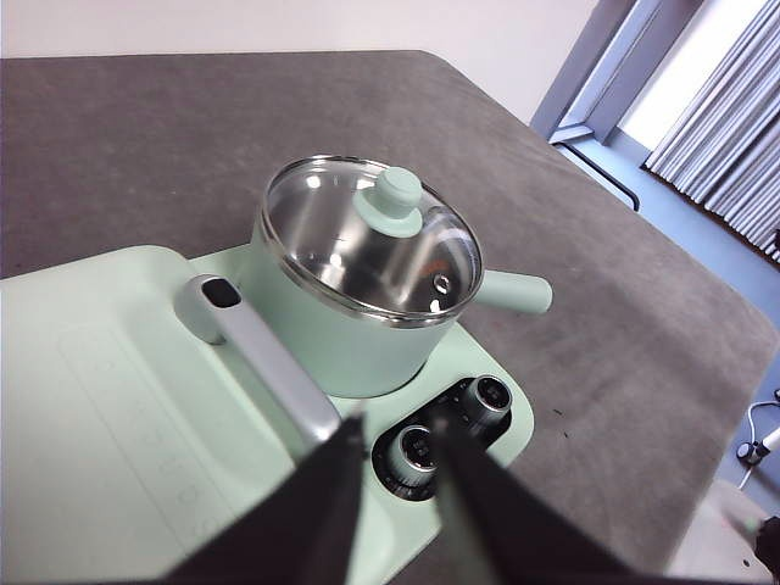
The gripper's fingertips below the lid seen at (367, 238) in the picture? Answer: Yes.
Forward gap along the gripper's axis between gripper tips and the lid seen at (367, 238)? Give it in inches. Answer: 9.4 inches.
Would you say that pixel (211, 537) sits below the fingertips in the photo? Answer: Yes.
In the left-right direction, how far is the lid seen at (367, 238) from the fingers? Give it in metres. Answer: Left by 0.021 metres.
